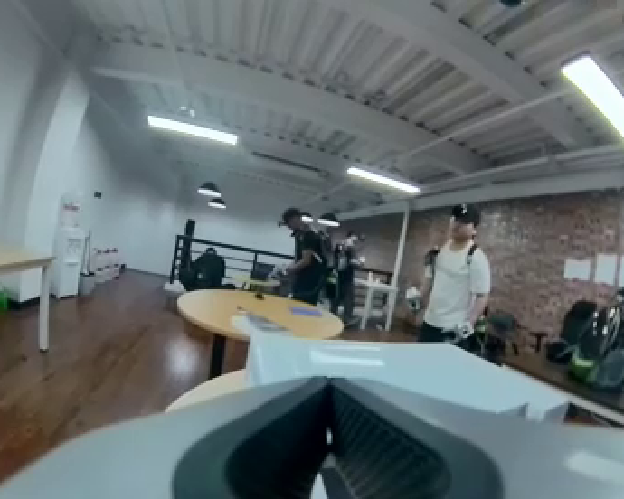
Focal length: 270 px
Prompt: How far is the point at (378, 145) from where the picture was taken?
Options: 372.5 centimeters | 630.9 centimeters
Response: 372.5 centimeters

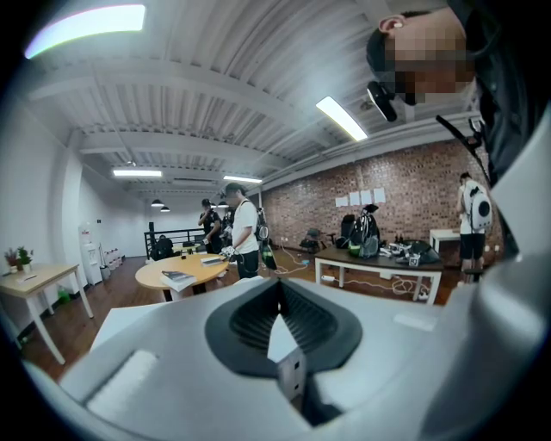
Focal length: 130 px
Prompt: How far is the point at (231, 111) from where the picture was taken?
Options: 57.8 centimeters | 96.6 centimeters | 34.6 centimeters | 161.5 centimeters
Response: 161.5 centimeters

